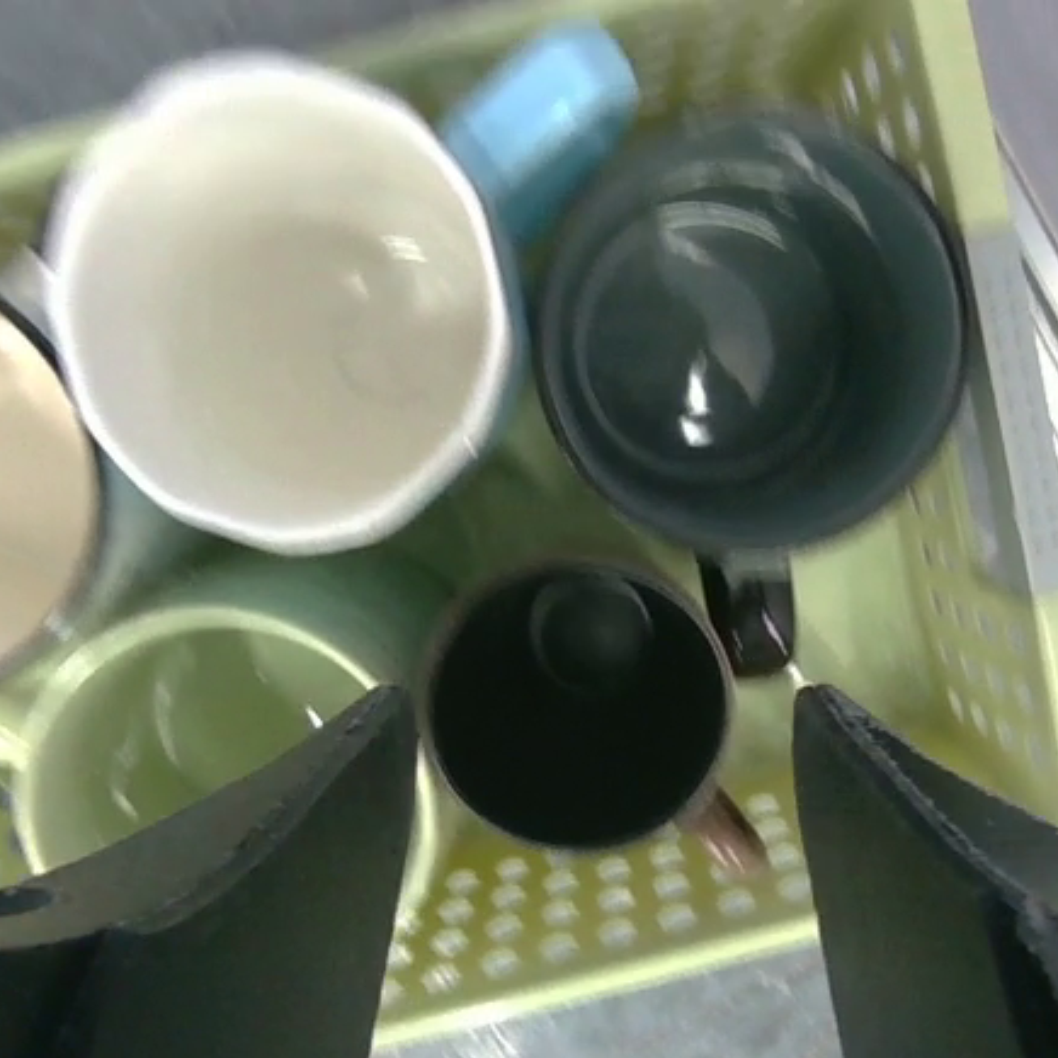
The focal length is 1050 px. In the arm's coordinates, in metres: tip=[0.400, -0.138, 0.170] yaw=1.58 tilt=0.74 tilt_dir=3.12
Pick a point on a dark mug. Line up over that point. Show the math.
Dark mug: at (578, 678)
Where the gripper would land: (595, 600)
Offset right in the image ≈ -0.004 m
Offset up in the image ≈ -0.021 m
Image right, in the arm's axes = (cos(yaw), sin(yaw)) = (cos(1.58), sin(1.58)) = (-0.009, 1.000)
Image up, in the arm's axes = (-sin(yaw), cos(yaw)) = (-1.000, -0.009)
Move = offset right · image right + offset up · image up = -0.004 · (-0.009, 1.000) + (-0.021) · (-1.000, -0.009) = (0.021, -0.004) m
Target = tip + move = (0.400, -0.138) + (0.021, -0.004) = (0.421, -0.142) m
Length of the move = √(0.021² + (-0.004)²) = 0.021 m
Lined up before the move (within 0.02 m)? 0.021 ≥ 0.02, so no
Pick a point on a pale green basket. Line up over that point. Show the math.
Pale green basket: at (942, 612)
Where the gripper would land: (595, 600)
Offset right in the image ≈ 0.096 m
Offset up in the image ≈ -0.010 m
Image right, in the arm's axes = (cos(yaw), sin(yaw)) = (cos(1.58), sin(1.58)) = (-0.009, 1.000)
Image up, in the arm's axes = (-sin(yaw), cos(yaw)) = (-1.000, -0.009)
Move = offset right · image right + offset up · image up = 0.096 · (-0.009, 1.000) + (-0.010) · (-1.000, -0.009) = (0.009, 0.096) m
Target = tip + move = (0.400, -0.138) + (0.009, 0.096) = (0.409, -0.042) m
Length of the move = √(0.009² + 0.096²) = 0.096 m
Lined up before the move (within 0.02 m)? 0.096 ≥ 0.02, so no
